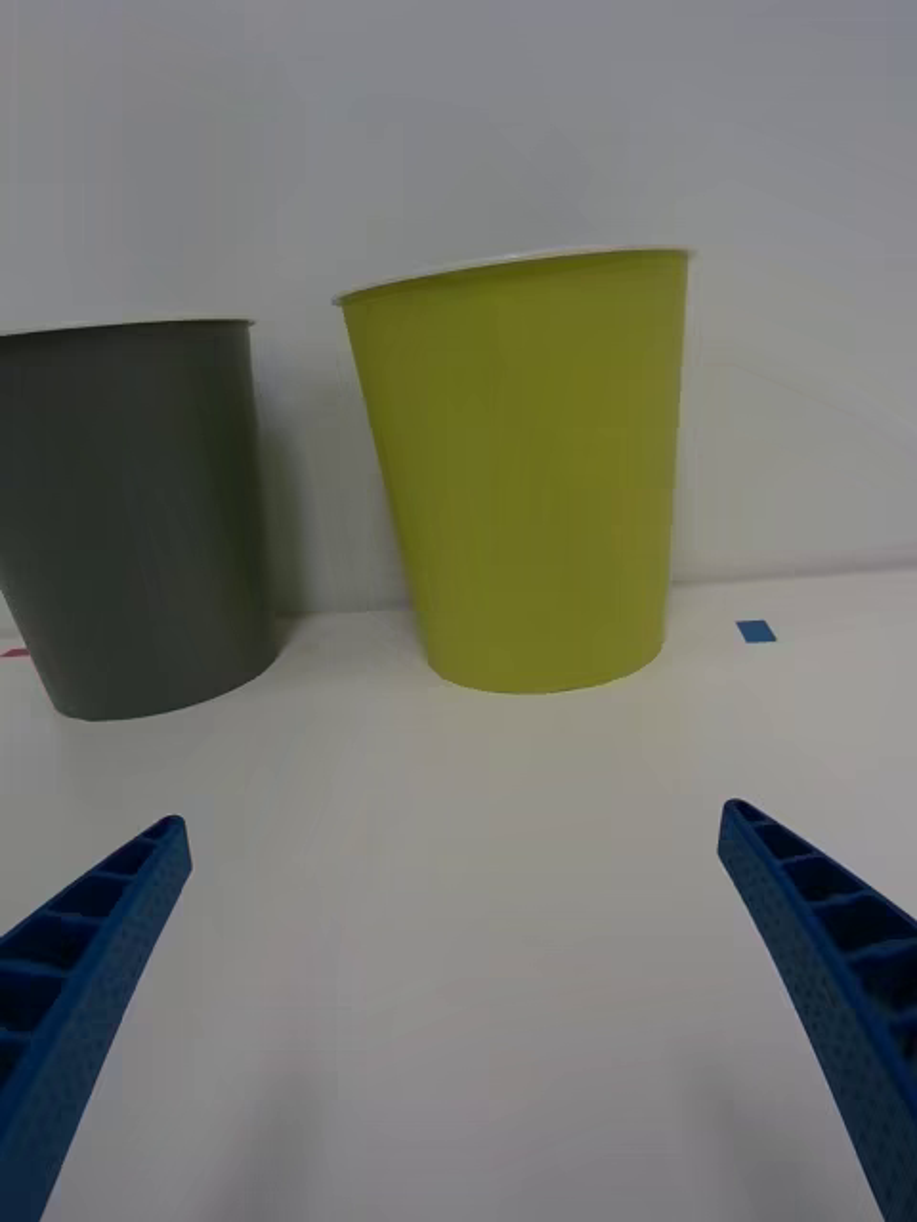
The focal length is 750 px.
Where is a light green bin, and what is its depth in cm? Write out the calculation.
Location: (526, 455)
Endpoints: (511, 260), (581, 684)
Apparent size = sqrt((581 - 511)^2 + (684 - 260)^2) = 430 px
Physical size ≈ 22.8 cm
Distance from the camera = focal length * physical size / apparent size = 750 * 22.8 / 430 = 39.8 cm
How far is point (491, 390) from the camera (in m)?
0.37
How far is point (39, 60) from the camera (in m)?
0.49
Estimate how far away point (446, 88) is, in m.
0.48
